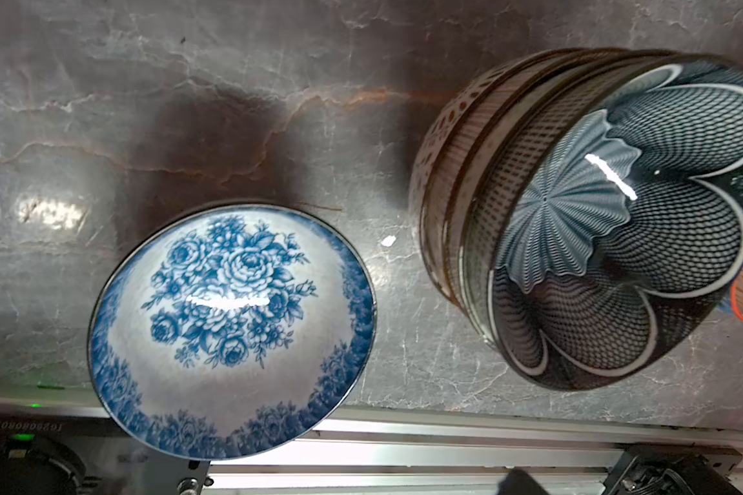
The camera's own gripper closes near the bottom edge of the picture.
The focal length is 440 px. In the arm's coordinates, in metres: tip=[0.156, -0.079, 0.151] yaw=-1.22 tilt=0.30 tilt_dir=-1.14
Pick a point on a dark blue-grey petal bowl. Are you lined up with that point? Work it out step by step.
Dark blue-grey petal bowl: pixel (639, 238)
Going straight down, the gripper lands at: (234, 242)
Error right in the image ≈ 0.165 m
Error up in the image ≈ 0.009 m
Image right, in the arm's axes = (cos(yaw), sin(yaw)) = (cos(-1.22), sin(-1.22)) = (0.344, -0.939)
Image up, in the arm's axes = (-sin(yaw), cos(yaw)) = (0.939, 0.344)
Move = error right * image right + error up * image up = 0.165 * (0.344, -0.939) + 0.009 * (0.939, 0.344) = (0.065, -0.152) m
Goal = tip + move = (0.156, -0.079) + (0.065, -0.152) = (0.221, -0.231) m
Length of the move = sqrt(0.065^2 + (-0.152)^2) = 0.165 m
Lined up (within 0.02 m)? 0.165 >= 0.02, so no
